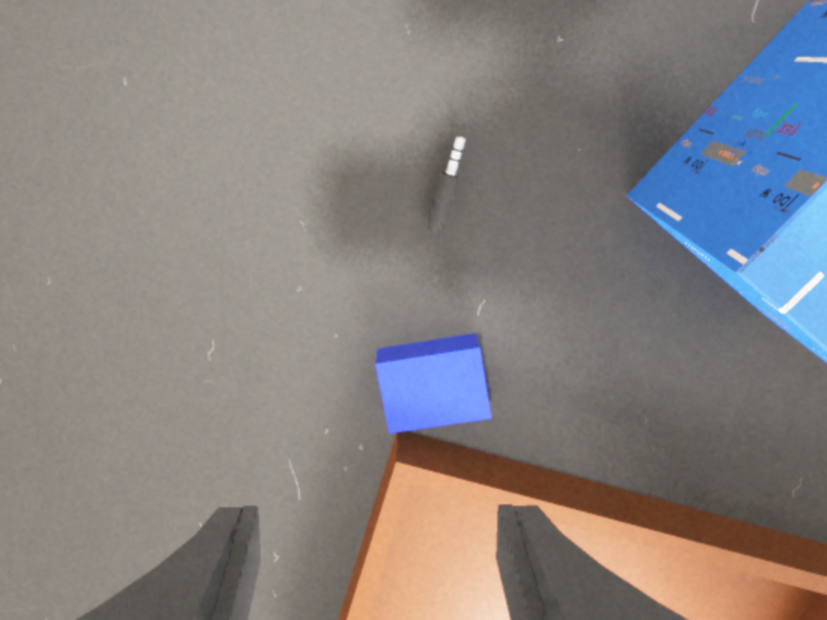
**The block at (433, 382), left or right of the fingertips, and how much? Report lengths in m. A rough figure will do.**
0.02 metres to the right.

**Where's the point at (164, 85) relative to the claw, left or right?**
Left.

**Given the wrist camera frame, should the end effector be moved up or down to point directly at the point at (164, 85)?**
Up.

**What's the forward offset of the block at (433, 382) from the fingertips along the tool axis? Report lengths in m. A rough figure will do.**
0.17 metres.

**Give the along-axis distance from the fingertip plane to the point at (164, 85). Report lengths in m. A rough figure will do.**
0.19 metres.

